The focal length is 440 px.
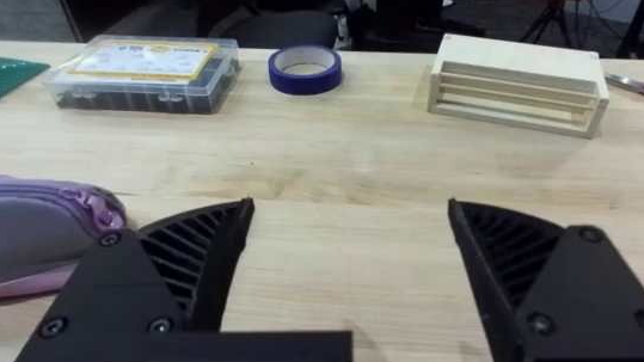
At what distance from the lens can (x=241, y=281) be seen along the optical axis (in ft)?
1.129

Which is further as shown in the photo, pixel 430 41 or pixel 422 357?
pixel 430 41

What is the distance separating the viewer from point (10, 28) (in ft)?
8.869

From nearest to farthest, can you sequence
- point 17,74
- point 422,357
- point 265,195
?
point 422,357
point 265,195
point 17,74

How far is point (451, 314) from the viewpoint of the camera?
0.314 m

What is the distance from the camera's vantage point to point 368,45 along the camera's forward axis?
84.89 inches

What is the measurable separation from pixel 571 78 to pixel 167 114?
456 mm

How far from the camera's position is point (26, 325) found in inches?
12.81

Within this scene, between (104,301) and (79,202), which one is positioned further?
(79,202)

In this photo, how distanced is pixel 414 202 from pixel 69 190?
273 millimetres

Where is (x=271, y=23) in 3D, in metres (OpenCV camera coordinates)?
(-0.210, -0.664, 1.833)

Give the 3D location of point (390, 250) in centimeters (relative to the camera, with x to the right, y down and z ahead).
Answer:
(5.6, 5.7, 36.0)

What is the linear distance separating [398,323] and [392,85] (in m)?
0.335

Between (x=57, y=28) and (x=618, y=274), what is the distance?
3212 mm

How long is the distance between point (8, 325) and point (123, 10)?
298.7 centimetres

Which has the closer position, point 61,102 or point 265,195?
point 265,195

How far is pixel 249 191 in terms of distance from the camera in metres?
0.419

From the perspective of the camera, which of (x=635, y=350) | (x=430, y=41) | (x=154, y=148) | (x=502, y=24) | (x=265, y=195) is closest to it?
(x=635, y=350)

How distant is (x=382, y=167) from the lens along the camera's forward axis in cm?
43.8

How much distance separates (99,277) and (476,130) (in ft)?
1.406

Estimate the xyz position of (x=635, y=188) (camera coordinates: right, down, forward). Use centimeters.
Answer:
(29.8, 0.7, 40.0)

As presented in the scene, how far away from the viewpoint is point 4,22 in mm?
2766

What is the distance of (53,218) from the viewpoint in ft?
1.005
